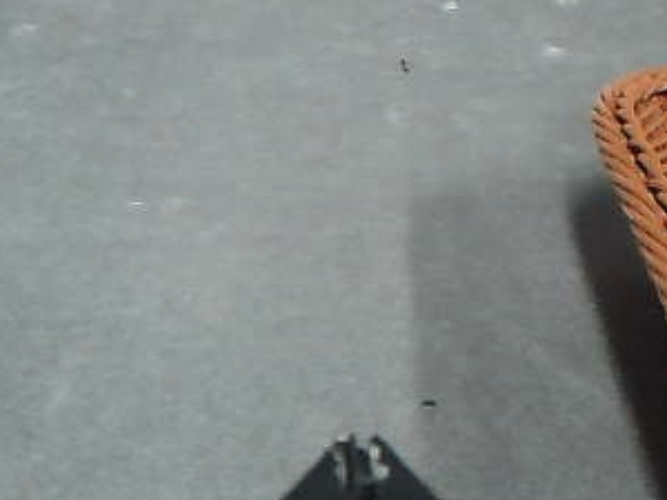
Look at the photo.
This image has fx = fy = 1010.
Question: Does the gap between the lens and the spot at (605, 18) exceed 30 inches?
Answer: No

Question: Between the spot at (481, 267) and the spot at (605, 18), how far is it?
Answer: Around 24.2 centimetres

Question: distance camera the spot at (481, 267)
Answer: Around 35.9 centimetres

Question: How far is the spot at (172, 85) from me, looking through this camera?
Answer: Around 49.2 centimetres

